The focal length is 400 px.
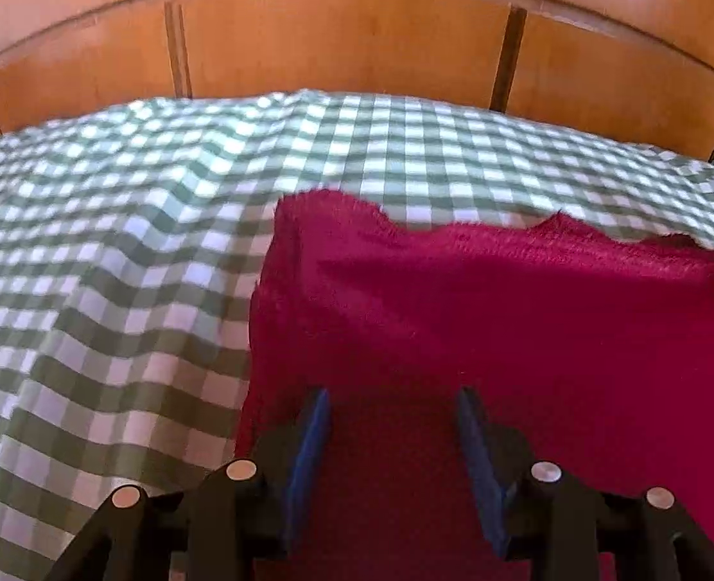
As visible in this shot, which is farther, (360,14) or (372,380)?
(360,14)

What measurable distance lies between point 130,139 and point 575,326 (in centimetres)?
40.1

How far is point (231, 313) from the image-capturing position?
0.192 m

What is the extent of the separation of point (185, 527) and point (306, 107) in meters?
0.354

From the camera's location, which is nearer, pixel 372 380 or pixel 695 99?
pixel 372 380

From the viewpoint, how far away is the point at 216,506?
2.56 inches

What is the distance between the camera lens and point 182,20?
36.2cm

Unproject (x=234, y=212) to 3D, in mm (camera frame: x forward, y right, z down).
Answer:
(244, -79, -50)

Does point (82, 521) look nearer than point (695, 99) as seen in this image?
Yes

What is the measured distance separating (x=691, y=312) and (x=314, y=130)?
11.94 inches

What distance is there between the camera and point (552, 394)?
0.429 feet

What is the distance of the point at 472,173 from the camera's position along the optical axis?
275 mm

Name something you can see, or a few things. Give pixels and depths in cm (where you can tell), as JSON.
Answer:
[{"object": "dark red knit garment", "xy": [550, 333], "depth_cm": 14.7}, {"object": "green-and-white checked bedsheet", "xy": [68, 282]}]

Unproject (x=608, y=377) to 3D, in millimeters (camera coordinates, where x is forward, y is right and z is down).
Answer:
(133, 101, 35)

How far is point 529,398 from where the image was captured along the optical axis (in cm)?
13.1

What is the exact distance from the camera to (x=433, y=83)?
16.48 inches

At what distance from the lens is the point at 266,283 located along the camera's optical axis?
6.48 inches

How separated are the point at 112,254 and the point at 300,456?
0.588 ft
